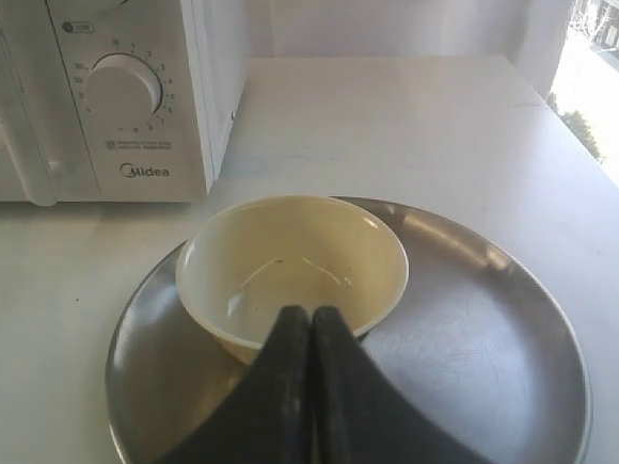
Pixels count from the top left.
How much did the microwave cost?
Can't tell from the photo.
dist the tray located at (x=473, y=357) to the bowl located at (x=290, y=268) in inches? Reply in plain English.
Around 4.8 inches.
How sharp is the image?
Somewhat soft and low-resolution.
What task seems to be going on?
The gripper seems to be picking up or placing a cream-coloured bowl on a round metal tray.
In this picture, how far from the camera is pixel (x=607, y=422) in inches? Reply in plain English.
Looks like 11.0 inches.
Depth-wise, the bowl located at (x=290, y=268) or pixel (x=608, y=454): which comes first? Reply in plain English.
Pixel (x=608, y=454) is closer.
